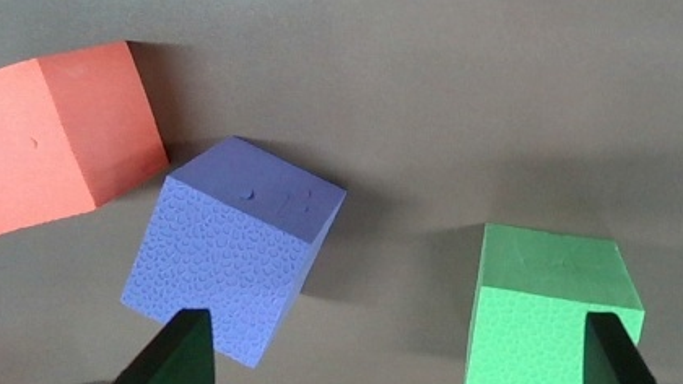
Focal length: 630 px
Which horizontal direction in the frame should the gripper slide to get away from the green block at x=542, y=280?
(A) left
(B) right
A
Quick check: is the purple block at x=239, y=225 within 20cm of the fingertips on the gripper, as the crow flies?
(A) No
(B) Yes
B
